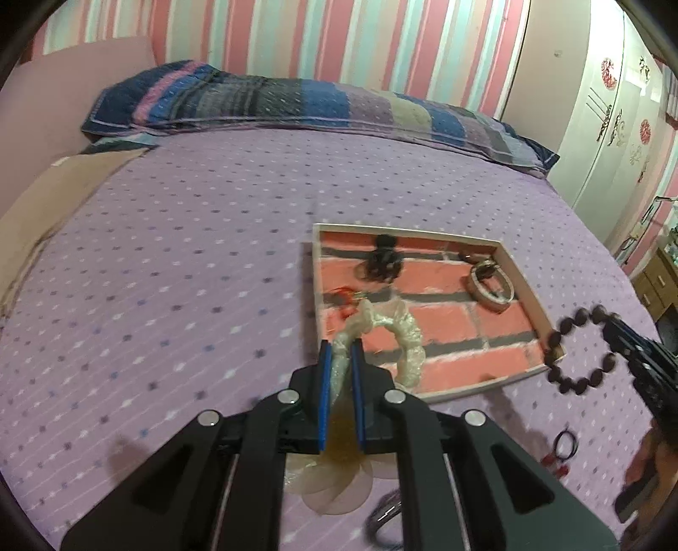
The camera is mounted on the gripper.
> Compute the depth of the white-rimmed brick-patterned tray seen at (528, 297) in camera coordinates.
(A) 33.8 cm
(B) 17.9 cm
A
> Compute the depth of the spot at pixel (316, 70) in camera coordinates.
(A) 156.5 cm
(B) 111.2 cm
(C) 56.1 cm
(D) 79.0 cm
B
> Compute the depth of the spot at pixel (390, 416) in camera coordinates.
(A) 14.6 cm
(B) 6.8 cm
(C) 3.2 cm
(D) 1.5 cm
B
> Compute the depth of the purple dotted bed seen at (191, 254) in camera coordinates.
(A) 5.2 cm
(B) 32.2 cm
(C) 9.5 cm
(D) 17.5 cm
B
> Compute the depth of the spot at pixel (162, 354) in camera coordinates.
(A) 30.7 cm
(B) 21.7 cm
B
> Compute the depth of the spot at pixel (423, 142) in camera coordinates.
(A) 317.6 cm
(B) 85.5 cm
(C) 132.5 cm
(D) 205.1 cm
B
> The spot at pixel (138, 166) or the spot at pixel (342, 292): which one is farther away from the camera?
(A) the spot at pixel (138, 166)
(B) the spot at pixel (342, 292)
A
